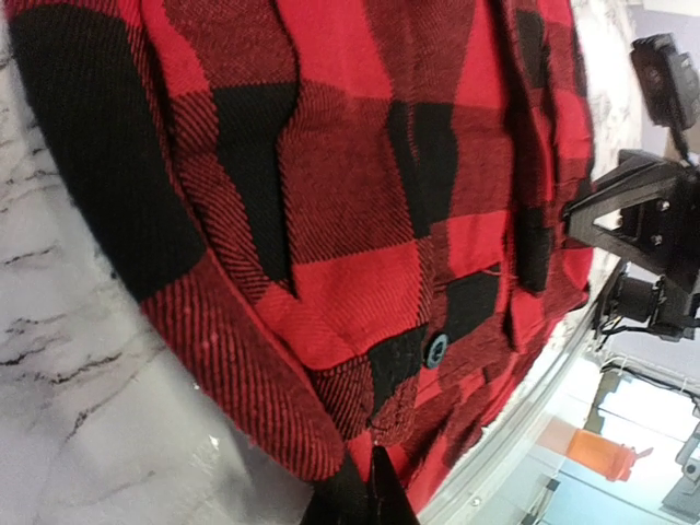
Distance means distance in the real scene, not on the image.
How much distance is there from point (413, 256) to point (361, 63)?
0.047m

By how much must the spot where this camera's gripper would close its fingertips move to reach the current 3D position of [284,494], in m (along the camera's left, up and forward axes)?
(0.025, -0.022, 0.014)

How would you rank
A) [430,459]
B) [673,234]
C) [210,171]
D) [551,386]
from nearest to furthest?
[210,171], [430,459], [673,234], [551,386]

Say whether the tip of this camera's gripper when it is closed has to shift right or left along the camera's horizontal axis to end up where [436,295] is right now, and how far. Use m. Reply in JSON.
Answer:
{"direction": "right", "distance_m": 0.023}

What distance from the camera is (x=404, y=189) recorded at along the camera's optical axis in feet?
0.283

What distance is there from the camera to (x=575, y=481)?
2.319 m

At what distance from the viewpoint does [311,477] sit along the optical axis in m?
0.069

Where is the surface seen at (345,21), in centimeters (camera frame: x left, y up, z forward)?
(0.3, 5.5, 6.9)

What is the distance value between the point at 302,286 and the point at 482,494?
0.960 feet

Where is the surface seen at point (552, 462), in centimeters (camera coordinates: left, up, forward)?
(-34.1, -33.5, 52.2)

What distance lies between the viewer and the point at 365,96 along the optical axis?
0.255ft

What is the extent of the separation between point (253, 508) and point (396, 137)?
0.117 meters

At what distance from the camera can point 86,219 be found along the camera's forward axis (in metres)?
0.054

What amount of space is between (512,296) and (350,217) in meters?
0.094

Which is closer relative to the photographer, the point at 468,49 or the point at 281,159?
the point at 281,159

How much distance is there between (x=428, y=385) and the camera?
0.384ft

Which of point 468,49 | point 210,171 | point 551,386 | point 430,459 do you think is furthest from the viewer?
point 551,386

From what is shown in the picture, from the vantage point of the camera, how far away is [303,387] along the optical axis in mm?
72

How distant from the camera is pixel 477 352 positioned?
0.441ft

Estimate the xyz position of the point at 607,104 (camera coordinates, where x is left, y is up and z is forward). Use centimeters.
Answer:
(-23.8, 15.7, 27.1)

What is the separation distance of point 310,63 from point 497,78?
0.078 meters

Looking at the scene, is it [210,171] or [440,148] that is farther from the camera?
[440,148]

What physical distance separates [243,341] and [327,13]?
7.0 cm

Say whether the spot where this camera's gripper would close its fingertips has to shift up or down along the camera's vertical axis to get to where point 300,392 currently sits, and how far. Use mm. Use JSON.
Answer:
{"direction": "up", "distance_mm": 28}

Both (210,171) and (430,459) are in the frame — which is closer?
(210,171)

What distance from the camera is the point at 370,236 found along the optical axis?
0.270ft

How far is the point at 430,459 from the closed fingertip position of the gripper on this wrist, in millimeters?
49
